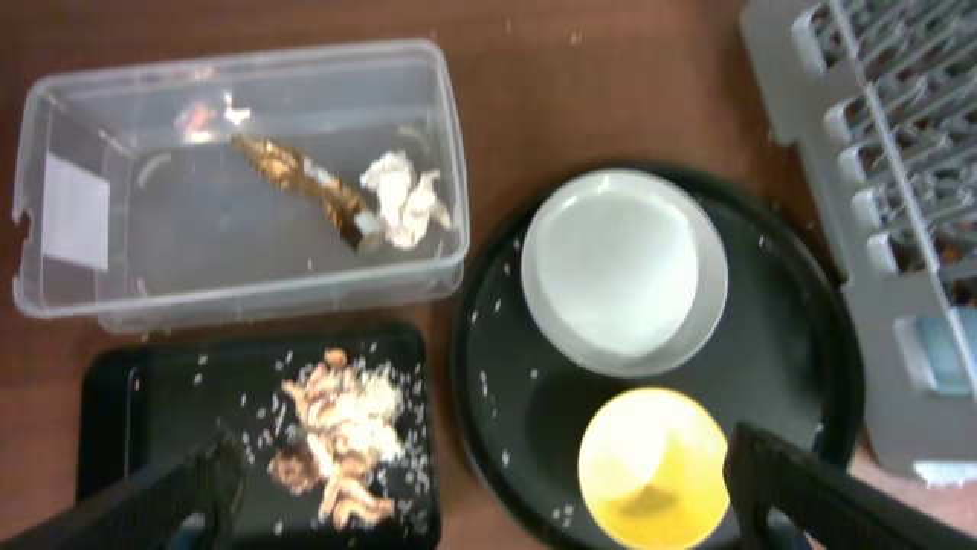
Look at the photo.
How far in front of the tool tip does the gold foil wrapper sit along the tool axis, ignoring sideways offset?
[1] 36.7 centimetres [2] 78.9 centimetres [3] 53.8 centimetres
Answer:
1
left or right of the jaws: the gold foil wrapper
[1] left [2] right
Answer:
1
